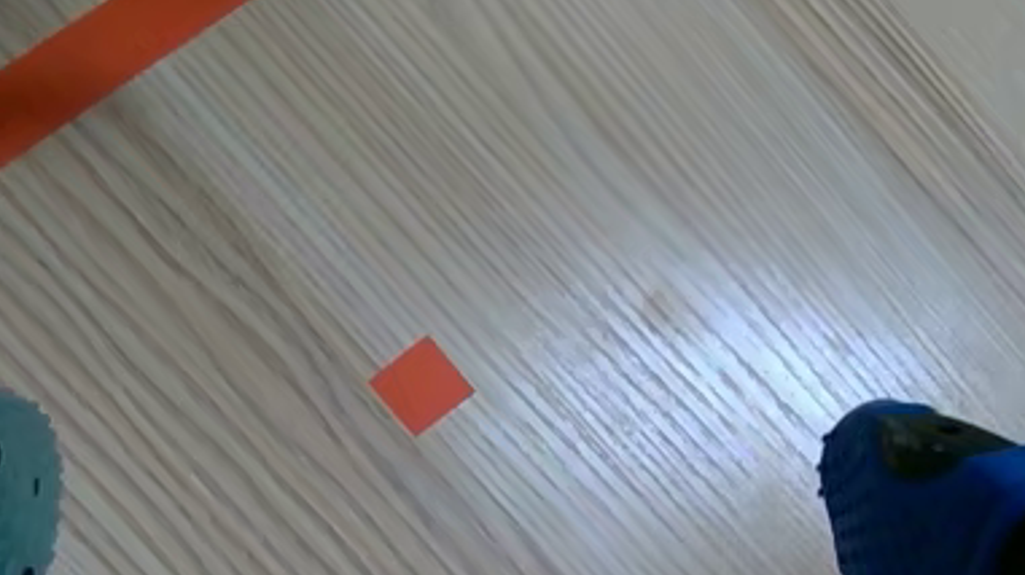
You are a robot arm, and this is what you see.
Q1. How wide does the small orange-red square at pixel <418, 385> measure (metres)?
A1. 0.019 metres

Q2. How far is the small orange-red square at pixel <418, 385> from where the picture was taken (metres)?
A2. 0.270 metres

